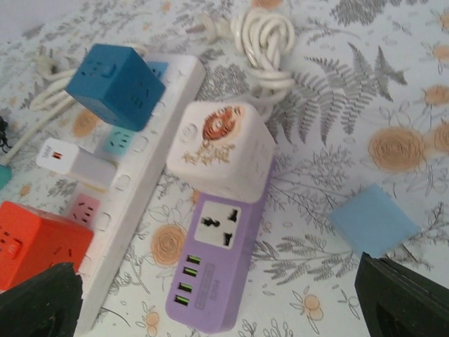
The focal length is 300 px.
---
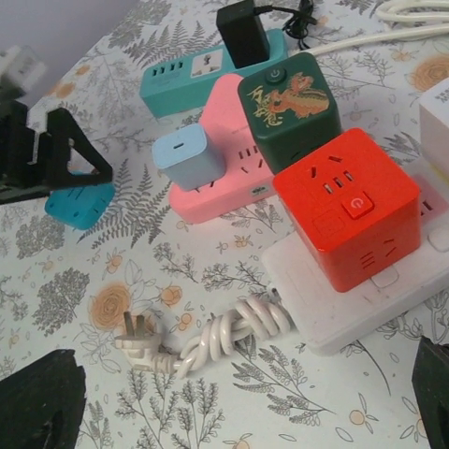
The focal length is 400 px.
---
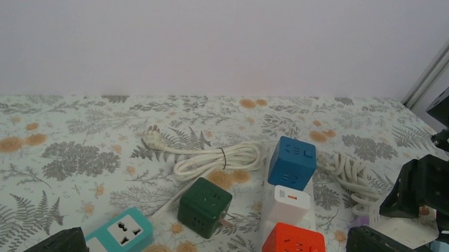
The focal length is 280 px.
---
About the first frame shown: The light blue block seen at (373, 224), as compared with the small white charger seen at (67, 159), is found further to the right in the image.
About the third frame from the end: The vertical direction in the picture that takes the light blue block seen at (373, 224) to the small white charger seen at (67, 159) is up.
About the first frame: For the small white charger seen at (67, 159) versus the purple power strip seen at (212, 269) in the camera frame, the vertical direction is up.
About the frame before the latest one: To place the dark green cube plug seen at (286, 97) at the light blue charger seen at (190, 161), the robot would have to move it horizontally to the left in the image.
